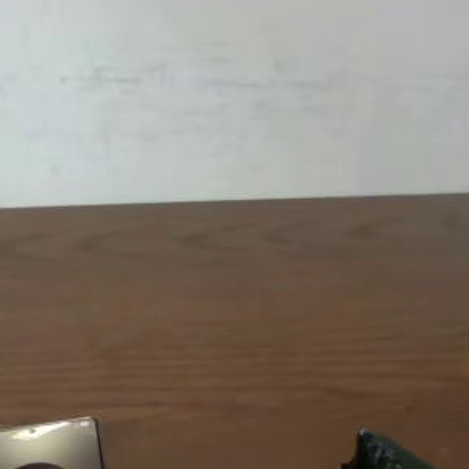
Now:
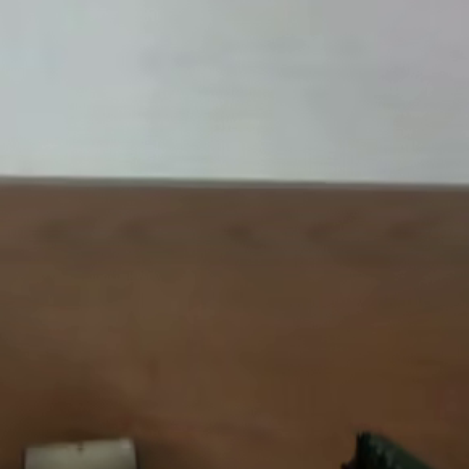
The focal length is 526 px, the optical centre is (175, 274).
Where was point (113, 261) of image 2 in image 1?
[68, 268]
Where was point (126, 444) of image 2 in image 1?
[85, 422]
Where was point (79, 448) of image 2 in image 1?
[31, 429]
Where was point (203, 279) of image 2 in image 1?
[163, 277]
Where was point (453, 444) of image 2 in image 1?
[443, 398]
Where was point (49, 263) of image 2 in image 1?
[0, 273]
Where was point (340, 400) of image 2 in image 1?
[317, 368]
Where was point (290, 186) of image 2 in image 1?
[245, 202]
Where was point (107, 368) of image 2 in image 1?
[62, 357]
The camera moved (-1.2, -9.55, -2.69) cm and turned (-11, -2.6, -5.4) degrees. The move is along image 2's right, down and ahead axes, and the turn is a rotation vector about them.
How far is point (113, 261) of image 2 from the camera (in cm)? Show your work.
Same point in image 1: (68, 268)
Lens distortion: small
With the camera's turn undone = (68, 268) rotated by (11, 2.6, 5.4) degrees = (96, 157)
Parallax in y = 157 - 261 = -104 px
Pixels from centre = 157 - 274 = -117 px
Depth = (focal length × move down - pixels from centre × move ahead) / parallax = (526 × (-9.55) - (-117) × (-2.69)) / (-104) = (-5023.3 - 314.73) / (-104) = -5338.03 / (-104) = 51.3 cm
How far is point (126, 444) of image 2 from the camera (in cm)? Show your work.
Same point in image 1: (85, 422)
Lens distortion: small
With the camera's turn undone = (85, 422) rotated by (11, 2.6, 5.4) degrees = (104, 309)
Parallax in y = 309 - 444 = -135 px
Pixels from centre = 309 - 274 = 35 px
Depth = (focal length × move down - pixels from centre × move ahead) / parallax = (526 × (-9.55) - 35 × (-2.69)) / (-135) = (-5023.3 - (-94.15)) / (-135) = -4929.15 / (-135) = 36.5 cm
